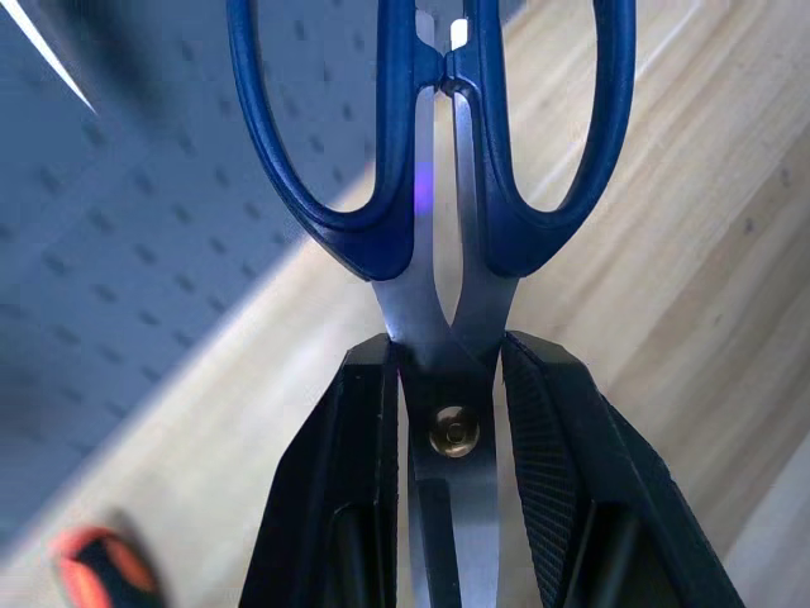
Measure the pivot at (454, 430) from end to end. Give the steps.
True size ≈ 1.0 cm
Opposite edges: (454, 405), (454, 457)
Apparent size = 457 − 405 = 52 px
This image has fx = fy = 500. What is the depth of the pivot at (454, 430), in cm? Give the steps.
Distance = focal length × true size ÷ apparent size = 500 × 1.0 ÷ 52 = 9.6 cm
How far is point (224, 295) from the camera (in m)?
0.27
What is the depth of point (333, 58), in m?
0.24
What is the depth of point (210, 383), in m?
0.26
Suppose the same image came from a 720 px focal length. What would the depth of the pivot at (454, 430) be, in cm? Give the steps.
Distance = focal length × true size ÷ apparent size = 720 × 1.0 ÷ 52 = 13.8 cm
